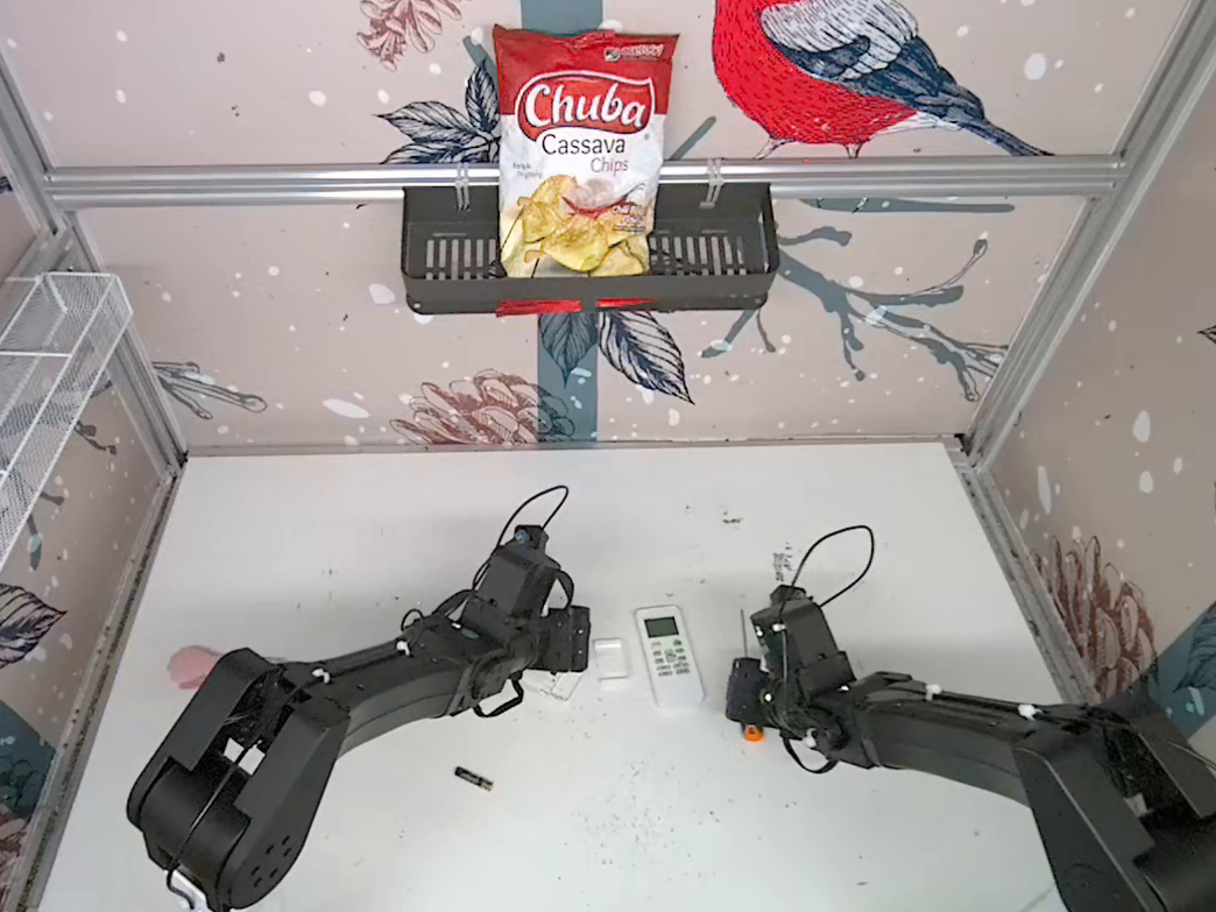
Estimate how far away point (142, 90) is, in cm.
89.8
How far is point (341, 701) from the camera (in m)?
0.536
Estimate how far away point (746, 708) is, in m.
0.868
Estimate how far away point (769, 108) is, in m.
0.930
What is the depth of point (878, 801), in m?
0.899
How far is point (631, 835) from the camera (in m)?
0.876
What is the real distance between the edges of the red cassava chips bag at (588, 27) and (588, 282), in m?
0.243
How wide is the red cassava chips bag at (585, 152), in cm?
17.2
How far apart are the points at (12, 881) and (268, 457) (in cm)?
62.1
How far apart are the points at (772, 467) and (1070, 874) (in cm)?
85.1
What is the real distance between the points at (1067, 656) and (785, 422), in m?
0.475
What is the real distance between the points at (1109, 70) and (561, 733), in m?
0.914
